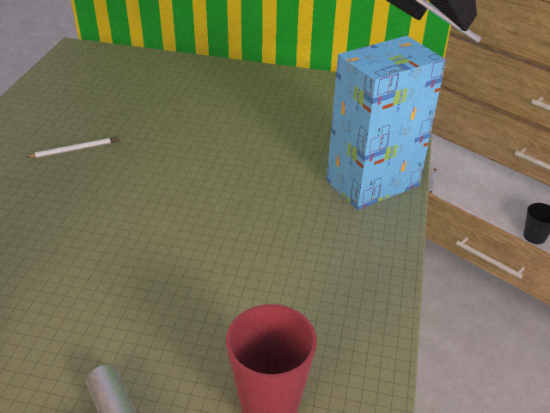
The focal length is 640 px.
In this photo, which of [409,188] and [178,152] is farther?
[178,152]

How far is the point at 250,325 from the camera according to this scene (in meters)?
0.52

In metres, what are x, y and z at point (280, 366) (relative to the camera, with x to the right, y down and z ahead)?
(0.005, 0.137, 0.546)

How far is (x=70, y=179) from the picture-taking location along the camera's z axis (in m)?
0.78

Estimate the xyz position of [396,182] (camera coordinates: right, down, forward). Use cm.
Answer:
(14.4, -2.8, 75.0)

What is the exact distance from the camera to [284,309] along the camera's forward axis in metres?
0.51

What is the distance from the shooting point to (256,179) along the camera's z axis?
30.82 inches

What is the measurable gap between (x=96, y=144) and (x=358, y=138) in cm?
34.9

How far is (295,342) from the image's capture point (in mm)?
521

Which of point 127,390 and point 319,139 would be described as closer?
point 127,390

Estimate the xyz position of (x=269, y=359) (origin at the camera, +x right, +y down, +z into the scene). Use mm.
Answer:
(-5, 130, 543)

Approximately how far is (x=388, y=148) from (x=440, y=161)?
1.26 m

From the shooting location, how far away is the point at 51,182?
770 millimetres

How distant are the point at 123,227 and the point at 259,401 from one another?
0.30 meters

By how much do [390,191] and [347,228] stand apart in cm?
7.9

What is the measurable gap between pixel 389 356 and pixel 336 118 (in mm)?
274

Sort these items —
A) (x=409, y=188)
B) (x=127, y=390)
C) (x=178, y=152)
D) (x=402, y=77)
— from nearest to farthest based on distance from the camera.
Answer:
(x=127, y=390) → (x=402, y=77) → (x=409, y=188) → (x=178, y=152)

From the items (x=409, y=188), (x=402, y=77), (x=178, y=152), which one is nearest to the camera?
(x=402, y=77)

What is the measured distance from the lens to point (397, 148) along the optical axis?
713mm

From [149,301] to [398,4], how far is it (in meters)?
0.36

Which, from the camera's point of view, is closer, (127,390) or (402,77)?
(127,390)

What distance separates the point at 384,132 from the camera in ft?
2.25

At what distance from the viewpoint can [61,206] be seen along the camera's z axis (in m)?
0.74
